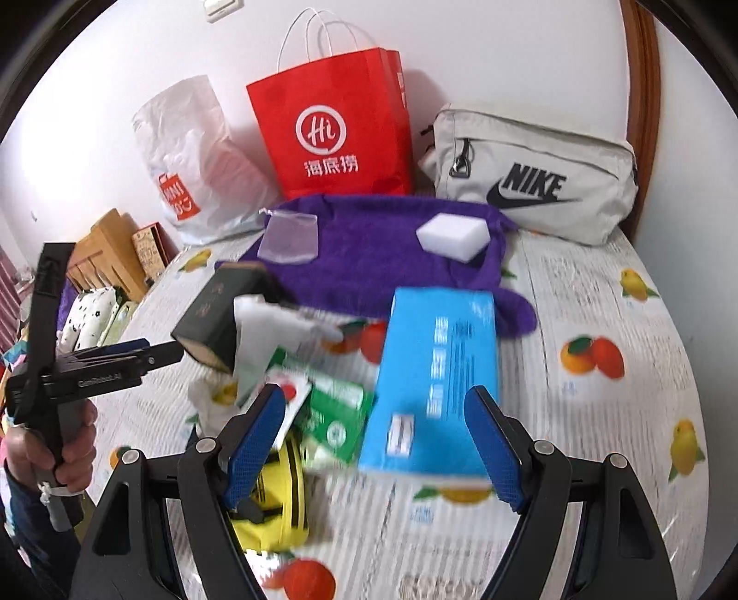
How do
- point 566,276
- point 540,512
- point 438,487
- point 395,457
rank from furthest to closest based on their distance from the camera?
point 566,276 > point 438,487 > point 395,457 > point 540,512

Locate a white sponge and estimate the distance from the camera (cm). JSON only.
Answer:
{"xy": [455, 236], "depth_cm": 30.2}

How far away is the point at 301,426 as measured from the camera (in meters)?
0.21

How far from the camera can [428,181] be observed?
1.652ft

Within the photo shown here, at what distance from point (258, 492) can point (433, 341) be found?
0.18 meters

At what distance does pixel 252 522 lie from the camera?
15.4cm

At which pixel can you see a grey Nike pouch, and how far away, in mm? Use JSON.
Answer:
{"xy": [531, 180], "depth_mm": 319}

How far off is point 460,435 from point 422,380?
1.79 inches

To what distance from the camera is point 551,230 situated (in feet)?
1.14

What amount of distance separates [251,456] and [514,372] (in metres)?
0.23

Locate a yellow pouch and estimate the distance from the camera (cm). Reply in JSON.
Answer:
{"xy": [272, 499], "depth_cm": 17.2}

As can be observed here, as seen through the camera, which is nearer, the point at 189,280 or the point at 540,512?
the point at 540,512

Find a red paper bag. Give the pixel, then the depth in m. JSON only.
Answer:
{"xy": [337, 134], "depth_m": 0.365}

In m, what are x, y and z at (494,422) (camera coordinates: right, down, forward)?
(0.040, 0.037, 0.086)

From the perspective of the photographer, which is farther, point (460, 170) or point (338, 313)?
point (460, 170)

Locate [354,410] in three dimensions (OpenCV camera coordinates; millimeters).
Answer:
(-14, 67, 191)

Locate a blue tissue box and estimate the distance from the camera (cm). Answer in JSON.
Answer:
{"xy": [434, 374], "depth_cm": 18.6}

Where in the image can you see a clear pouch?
(288, 238)

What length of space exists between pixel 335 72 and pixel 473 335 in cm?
38.6

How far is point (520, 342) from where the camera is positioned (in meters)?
0.25

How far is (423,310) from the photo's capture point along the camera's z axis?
22.6cm

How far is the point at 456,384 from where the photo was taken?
0.18 metres

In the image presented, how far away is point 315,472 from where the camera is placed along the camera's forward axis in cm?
20.3
